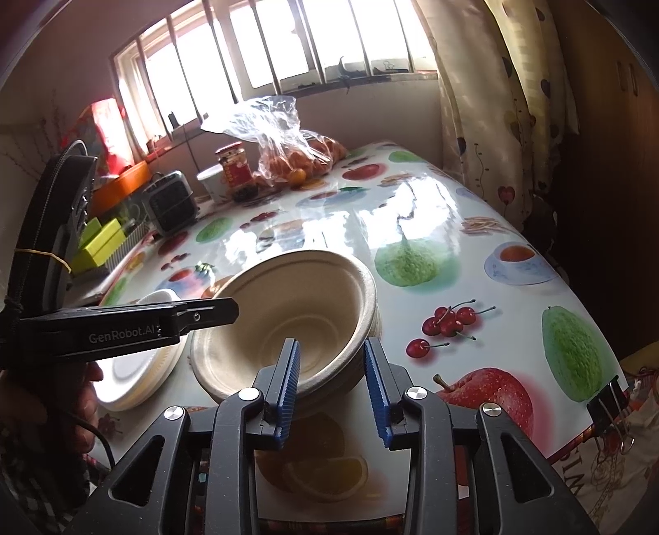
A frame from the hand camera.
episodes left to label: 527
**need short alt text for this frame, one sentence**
A black gripper reaches toward a cream bowl on a fruit-print tablecloth near a barred window.

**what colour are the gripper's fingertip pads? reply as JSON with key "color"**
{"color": "blue"}

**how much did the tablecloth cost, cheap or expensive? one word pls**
Unknown

**Give the range difference of the bowls seen at (288, 312) relative to the surface at (204, 386). Use inches.**
The gap is 3.0 in.

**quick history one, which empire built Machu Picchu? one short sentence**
The Inca Empire built Machu Picchu.

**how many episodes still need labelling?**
527 episodes

